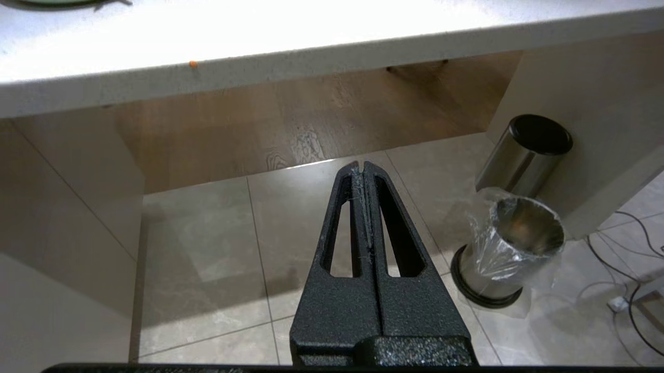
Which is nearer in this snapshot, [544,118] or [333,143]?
[544,118]

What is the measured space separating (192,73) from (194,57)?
0.017 metres

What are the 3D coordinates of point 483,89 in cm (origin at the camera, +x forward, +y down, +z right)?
(190.0, -59.6, 85.8)

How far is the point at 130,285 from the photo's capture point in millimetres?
955

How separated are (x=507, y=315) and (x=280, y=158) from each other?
3.437 feet

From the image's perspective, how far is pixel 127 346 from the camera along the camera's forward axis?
867 millimetres

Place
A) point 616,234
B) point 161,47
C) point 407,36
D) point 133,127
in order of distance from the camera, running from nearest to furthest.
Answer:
point 161,47, point 407,36, point 616,234, point 133,127

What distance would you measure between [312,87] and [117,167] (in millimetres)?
1141

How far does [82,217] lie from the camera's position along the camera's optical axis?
2.517 feet

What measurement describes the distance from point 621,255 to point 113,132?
1758mm

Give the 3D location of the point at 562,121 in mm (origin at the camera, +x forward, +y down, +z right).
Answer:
(1189, -260, 819)

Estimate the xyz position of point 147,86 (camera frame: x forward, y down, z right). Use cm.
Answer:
(35.8, -11.5, -19.7)

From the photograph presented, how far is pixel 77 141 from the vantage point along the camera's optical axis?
80.6 centimetres

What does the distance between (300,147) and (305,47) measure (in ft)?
3.893

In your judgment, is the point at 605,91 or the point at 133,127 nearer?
the point at 605,91

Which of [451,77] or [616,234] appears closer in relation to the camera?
[616,234]

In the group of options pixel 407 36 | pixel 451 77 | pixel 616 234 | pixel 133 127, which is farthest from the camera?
pixel 451 77

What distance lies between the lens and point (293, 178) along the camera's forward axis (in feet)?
4.645

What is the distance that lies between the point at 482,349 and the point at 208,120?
1.499 meters

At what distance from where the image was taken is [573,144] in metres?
1.157

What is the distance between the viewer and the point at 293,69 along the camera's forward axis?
0.389m

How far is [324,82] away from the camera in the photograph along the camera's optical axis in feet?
6.284

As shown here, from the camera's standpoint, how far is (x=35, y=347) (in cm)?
56.1
